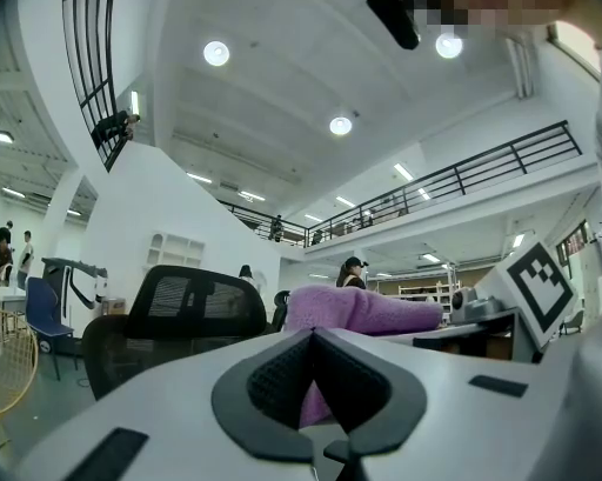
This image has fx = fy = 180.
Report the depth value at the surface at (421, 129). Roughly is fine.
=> I'd say 334 cm.
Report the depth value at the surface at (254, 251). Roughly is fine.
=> I'd say 358 cm.
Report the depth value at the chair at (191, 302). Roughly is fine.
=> I'd say 36 cm.
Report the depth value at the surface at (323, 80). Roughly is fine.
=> I'd say 332 cm.
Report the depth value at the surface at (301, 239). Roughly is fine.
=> I'd say 649 cm.
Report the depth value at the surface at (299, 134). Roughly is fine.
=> I'd say 489 cm.
